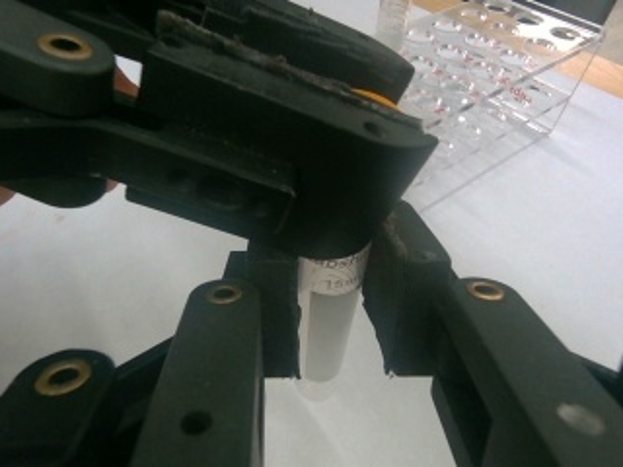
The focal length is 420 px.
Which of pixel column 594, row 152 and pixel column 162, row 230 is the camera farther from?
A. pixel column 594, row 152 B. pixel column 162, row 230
A
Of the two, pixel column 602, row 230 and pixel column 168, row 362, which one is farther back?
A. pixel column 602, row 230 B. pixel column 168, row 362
A
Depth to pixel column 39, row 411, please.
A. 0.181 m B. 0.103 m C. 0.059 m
C
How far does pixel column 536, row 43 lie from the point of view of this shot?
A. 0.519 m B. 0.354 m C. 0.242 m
C
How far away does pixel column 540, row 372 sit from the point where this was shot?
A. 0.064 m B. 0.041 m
A
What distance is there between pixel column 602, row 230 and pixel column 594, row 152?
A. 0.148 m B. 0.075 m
B
